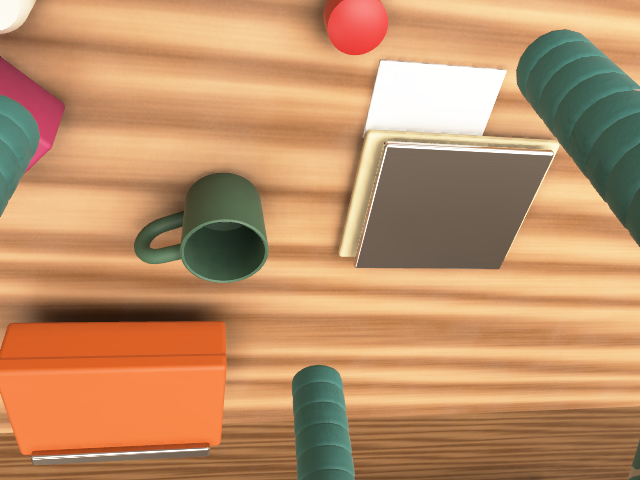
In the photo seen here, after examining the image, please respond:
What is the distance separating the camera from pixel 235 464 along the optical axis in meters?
2.30

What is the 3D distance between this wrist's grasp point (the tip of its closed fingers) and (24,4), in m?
0.27

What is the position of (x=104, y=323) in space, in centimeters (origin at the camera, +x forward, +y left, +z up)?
(48.9, 17.4, -6.7)

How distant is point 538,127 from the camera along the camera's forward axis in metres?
0.45

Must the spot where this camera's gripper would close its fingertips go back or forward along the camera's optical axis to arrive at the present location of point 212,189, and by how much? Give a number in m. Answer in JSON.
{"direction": "forward", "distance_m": 0.290}

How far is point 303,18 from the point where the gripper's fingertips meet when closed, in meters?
0.27

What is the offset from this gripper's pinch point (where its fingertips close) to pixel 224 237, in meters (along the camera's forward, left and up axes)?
(0.334, 0.068, -0.004)

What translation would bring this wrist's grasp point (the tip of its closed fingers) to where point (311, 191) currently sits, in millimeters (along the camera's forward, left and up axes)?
(333, 1, 32)

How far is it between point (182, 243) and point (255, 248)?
0.06 m

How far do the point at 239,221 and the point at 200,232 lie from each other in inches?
2.74

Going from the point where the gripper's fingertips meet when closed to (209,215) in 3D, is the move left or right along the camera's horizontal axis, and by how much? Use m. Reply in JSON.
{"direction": "left", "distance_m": 0.067}

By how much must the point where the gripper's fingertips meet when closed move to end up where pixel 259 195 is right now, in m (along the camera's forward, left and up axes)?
(0.321, 0.040, 0.028)

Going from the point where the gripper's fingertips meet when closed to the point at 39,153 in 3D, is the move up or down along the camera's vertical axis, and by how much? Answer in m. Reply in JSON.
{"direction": "up", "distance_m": 0.045}

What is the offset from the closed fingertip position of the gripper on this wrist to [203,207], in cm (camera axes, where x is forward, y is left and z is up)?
(27.8, 7.3, 1.6)

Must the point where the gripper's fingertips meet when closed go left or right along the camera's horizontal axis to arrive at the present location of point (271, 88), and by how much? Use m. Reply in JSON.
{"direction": "left", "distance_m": 0.027}

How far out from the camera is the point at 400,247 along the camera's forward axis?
18.97 inches

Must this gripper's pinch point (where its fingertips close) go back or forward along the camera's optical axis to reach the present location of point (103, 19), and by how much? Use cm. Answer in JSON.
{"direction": "forward", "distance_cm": 22.5}

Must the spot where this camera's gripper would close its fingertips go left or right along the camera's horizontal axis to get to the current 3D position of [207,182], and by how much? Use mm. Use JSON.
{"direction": "left", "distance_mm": 74}

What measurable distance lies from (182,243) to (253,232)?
0.218 ft

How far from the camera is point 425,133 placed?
432 mm
